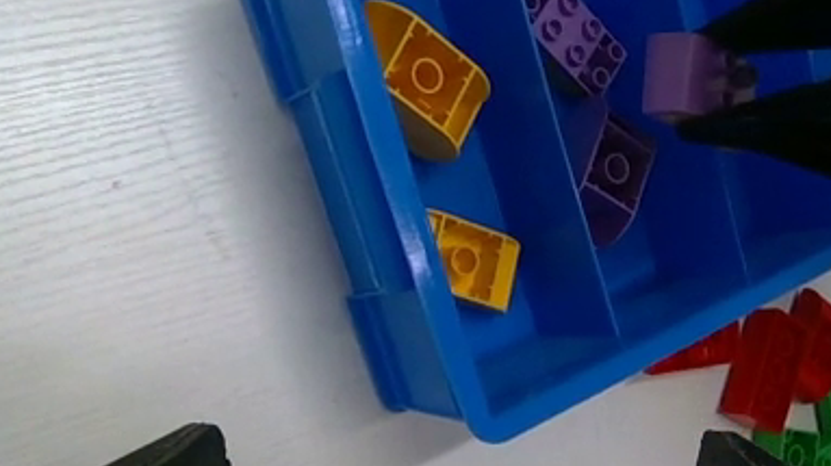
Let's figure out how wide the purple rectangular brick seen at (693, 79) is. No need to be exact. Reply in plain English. 3 centimeters, roughly.
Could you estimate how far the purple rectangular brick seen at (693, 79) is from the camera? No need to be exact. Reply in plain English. That's 33 centimeters.
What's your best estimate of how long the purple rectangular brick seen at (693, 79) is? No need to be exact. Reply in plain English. around 5 centimeters
